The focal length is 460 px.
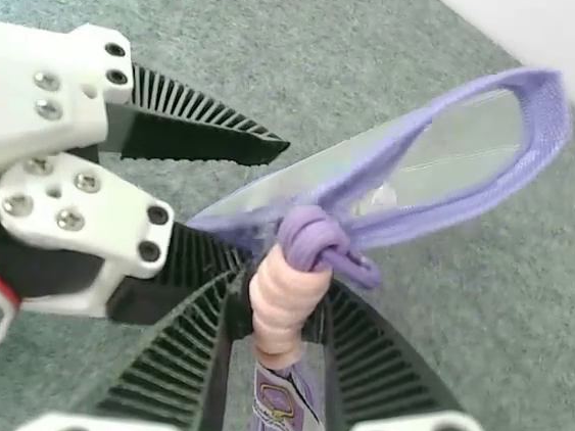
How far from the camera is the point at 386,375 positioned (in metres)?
0.090

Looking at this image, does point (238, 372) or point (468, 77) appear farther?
point (468, 77)

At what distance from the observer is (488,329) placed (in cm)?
34.1

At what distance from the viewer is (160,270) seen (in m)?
0.128

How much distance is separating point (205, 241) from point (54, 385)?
200 millimetres

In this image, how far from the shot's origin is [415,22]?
449 mm

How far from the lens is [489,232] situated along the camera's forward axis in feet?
1.226

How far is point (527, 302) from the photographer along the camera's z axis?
35.5 cm

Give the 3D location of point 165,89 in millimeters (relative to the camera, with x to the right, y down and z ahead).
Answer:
(-40, -42, 155)

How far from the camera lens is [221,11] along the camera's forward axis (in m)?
0.409

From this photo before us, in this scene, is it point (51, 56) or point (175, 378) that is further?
point (51, 56)

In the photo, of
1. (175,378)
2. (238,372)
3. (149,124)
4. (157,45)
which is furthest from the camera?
(157,45)

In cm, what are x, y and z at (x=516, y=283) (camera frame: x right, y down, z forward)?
(18.2, 5.4, 35.9)

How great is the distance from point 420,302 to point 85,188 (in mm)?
275

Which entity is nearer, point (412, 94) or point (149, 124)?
point (149, 124)

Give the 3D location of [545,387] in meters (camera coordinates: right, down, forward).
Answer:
(0.189, 0.126, 0.332)

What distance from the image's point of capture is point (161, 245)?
0.125 m

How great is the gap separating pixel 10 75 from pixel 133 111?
3.4 cm

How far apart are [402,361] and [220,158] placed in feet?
0.333

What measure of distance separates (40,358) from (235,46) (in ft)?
0.907

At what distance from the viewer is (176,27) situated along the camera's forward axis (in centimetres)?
39.4

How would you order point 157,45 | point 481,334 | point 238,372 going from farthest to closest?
point 157,45
point 481,334
point 238,372

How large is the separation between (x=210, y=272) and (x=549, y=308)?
0.321m
